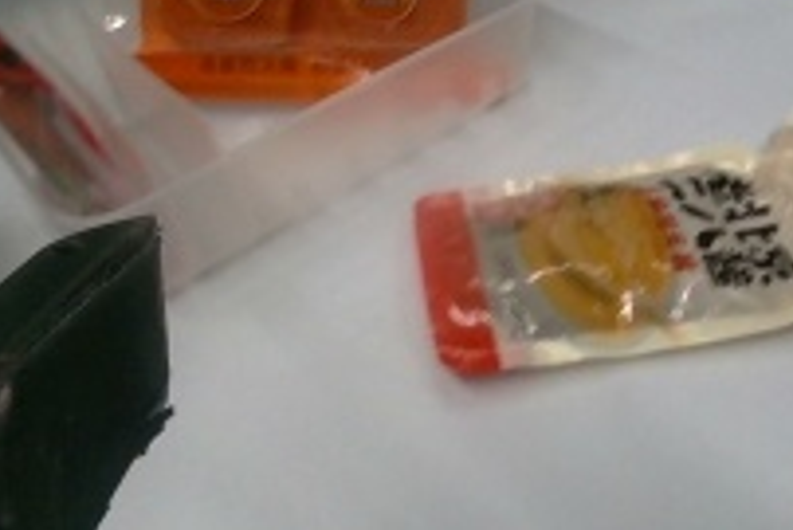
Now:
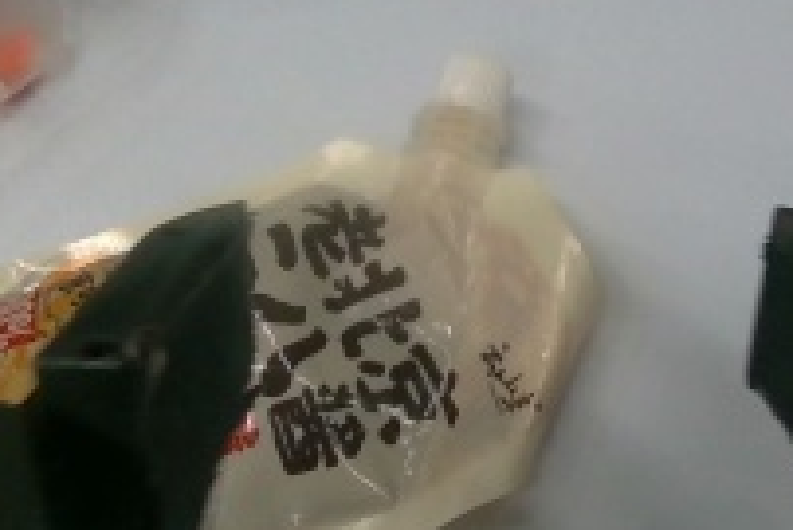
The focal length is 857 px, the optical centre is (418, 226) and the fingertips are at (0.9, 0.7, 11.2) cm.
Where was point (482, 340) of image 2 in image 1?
out of view
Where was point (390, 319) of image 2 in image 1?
[761, 231]
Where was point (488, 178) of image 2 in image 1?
out of view
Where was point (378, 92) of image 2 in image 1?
[730, 121]
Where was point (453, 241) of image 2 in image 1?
out of view
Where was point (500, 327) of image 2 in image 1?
out of view
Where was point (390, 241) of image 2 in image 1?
[758, 194]
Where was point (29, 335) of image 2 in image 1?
[553, 209]
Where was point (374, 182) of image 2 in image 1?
[744, 165]
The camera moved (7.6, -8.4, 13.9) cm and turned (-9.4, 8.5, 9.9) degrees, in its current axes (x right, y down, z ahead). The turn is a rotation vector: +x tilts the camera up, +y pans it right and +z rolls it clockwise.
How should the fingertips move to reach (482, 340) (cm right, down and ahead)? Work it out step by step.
Match in image 1: out of view, so can't triangulate
Depth ≈ 16.3 cm
Right of the camera = (x − centre x) × depth ÷ focal length = (482 − 418) × 16.3 ÷ 857 = 1.2 cm
Down from the camera = (y − centre y) × depth ÷ focal length = (340 − 226) × 16.3 ÷ 857 = 2.2 cm
From the fingertips = (right, down, depth) − fingertips = (1.2, 2.2, 16.3) − (0.9, 0.7, 11.2) = (0.3, 1.5, 5.1) cm
If I closed now, would that point be between the fingertips? no
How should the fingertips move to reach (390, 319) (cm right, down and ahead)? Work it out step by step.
Match in image 1: (761, 231)
Lens distortion: small
Corrected for the turn = (761, 231) rotated by (9.4, -8.5, -9.9) degrees = (610, 46)
Disparity in y = 46 − 319 = -273 px
Pixels from centre = 46 − 226 = -180 px
Depth = (focal length × move down − pixels from centre × move ahead) ÷ disparity = (857 × (-8.4) − (-180) × 13.9) ÷ (-273) = (-7198.8 − (-2502)) ÷ (-273) = -4696.8 ÷ (-273) = 17.2 cm
Right of the camera = (x − centre x) × depth ÷ focal length = (390 − 418) × 17.2 ÷ 857 = -0.6 cm
Down from the camera = (y − centre y) × depth ÷ focal length = (319 − 226) × 17.2 ÷ 857 = 1.9 cm
From the fingertips = (right, down, depth) − fingertips = (-0.6, 1.9, 17.2) − (0.9, 0.7, 11.2) = (-1.5, 1.2, 6.0) cm
If I closed now, would that point be between the fingertips? no
